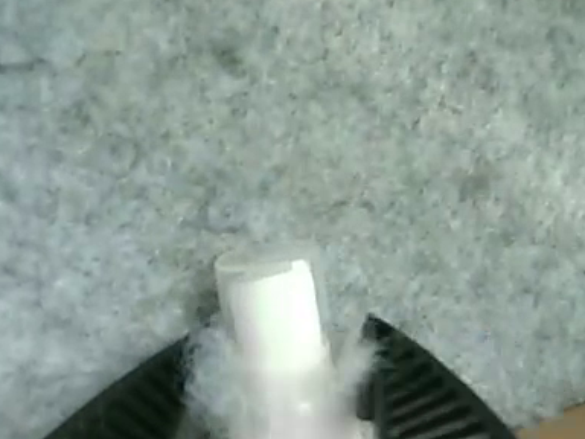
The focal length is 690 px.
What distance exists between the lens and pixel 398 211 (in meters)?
0.131

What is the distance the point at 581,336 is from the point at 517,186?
4.2 cm

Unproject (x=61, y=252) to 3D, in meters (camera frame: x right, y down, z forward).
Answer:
(-0.034, 0.005, 0.101)

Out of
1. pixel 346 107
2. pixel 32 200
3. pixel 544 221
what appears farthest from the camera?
pixel 544 221

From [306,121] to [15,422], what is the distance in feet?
0.220

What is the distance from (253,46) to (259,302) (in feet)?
0.138

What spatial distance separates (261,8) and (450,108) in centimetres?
4.3

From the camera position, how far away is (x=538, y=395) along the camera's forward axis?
15.7cm

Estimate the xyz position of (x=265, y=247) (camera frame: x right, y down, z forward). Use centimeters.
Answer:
(-0.4, 0.5, 11.4)

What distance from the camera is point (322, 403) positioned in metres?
0.101

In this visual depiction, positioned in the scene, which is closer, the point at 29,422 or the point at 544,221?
the point at 29,422

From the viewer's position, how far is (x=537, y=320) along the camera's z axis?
0.504ft

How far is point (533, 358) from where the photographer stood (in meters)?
0.155

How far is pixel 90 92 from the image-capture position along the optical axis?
0.100 m

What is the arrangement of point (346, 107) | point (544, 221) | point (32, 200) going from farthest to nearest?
point (544, 221), point (346, 107), point (32, 200)

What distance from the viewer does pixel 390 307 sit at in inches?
5.24

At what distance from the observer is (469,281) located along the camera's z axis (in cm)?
14.2

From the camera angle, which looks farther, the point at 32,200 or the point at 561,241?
the point at 561,241

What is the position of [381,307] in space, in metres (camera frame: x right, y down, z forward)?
(0.017, 0.017, 0.132)

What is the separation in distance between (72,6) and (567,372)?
13.0 cm

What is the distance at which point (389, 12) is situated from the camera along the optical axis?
12.3cm

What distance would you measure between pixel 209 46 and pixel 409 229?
0.170 feet

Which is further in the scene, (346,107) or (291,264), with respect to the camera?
(346,107)
